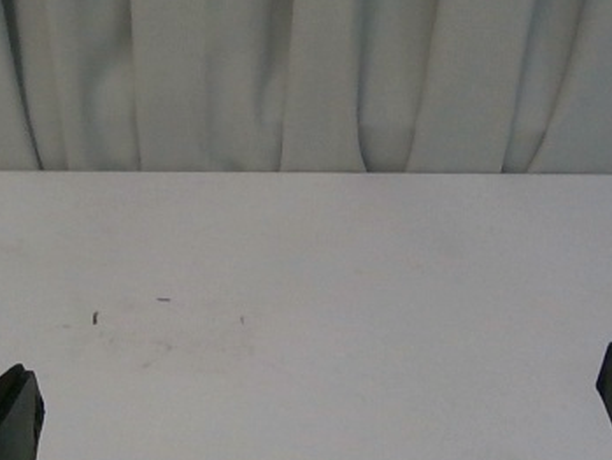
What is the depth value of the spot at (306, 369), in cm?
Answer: 47.5 cm
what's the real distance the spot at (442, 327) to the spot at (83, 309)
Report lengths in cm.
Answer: 26.4 cm
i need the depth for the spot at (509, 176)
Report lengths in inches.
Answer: 28.0 in
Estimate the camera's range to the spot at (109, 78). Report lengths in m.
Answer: 0.603 m
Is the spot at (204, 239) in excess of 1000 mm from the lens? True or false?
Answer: false
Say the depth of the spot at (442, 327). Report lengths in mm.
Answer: 520 mm
